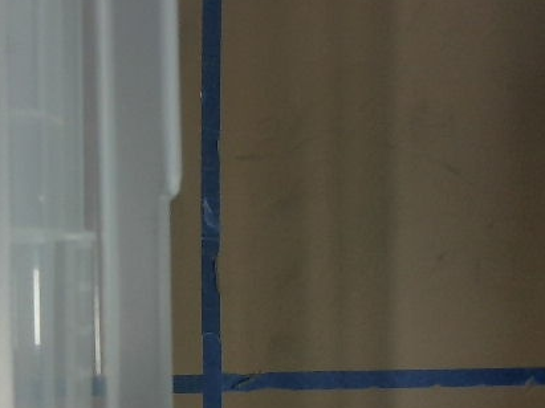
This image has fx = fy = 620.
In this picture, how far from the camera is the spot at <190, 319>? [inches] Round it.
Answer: 12 inches or so.
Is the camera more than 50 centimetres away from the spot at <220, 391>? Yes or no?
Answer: no
